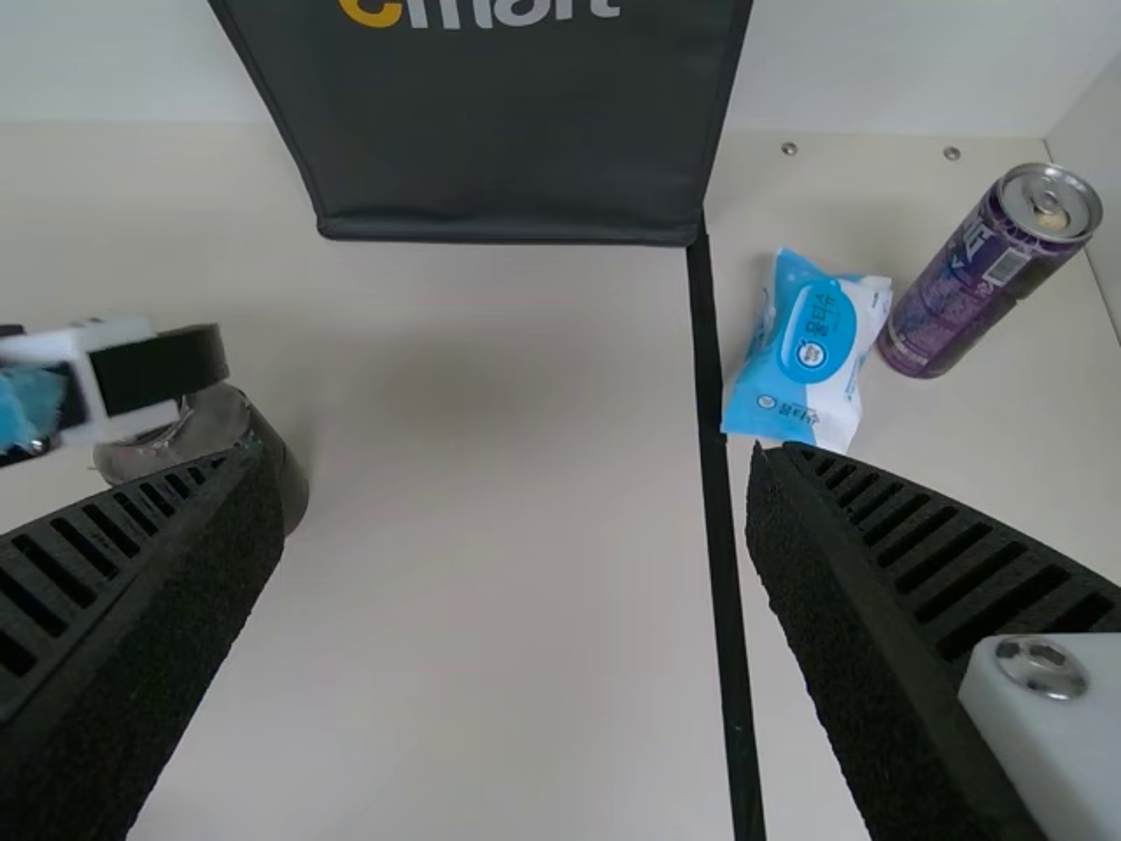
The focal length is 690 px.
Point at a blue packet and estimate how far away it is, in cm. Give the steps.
Pixel: (818, 323)
Edges: (754, 340), (858, 370)
Apparent size = sqrt((858 - 754)**2 + (370 - 340)**2) = 108 px
Actual size ~ 6.9 cm
Depth = focal length * actual size / apparent size = 690 * 6.9 / 108 = 44.1 cm
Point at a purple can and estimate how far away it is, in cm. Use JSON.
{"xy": [1037, 218], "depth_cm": 36.3}
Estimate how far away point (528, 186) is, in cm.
49.3
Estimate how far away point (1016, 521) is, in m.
0.449
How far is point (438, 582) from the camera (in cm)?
42.5
